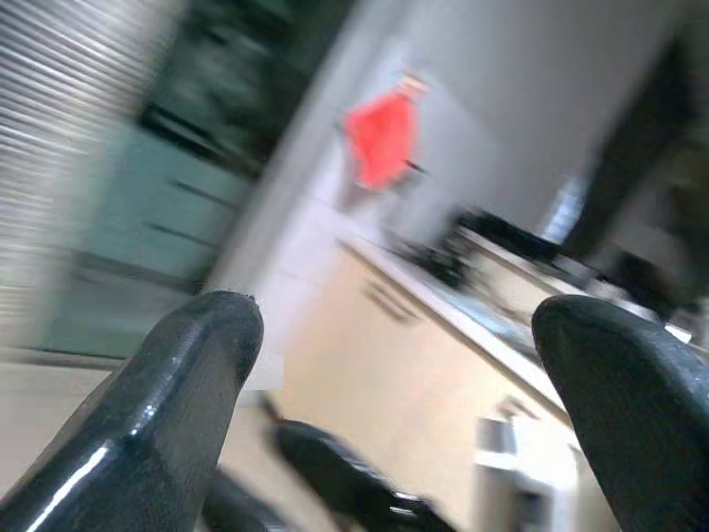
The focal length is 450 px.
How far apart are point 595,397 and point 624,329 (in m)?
0.01

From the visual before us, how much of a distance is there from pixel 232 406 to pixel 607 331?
7.1 cm

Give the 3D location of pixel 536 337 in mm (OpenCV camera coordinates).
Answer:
(41, 14, 102)

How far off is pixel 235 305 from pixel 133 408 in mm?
31

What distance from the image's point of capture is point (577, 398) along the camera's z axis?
85 mm

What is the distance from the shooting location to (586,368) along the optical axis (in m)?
0.08

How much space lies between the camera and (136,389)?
6.1cm

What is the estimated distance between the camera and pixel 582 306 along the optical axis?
0.291 feet

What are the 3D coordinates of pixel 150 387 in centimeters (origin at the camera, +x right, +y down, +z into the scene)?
(-2.8, 1.5, 6.1)

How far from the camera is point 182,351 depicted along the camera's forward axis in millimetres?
67

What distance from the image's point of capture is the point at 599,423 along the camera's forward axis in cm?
7.8

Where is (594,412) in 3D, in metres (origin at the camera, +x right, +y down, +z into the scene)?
(0.042, 0.024, 0.079)

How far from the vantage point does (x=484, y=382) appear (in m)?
1.02

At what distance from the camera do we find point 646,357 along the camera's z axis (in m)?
0.07

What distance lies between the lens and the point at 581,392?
84 mm
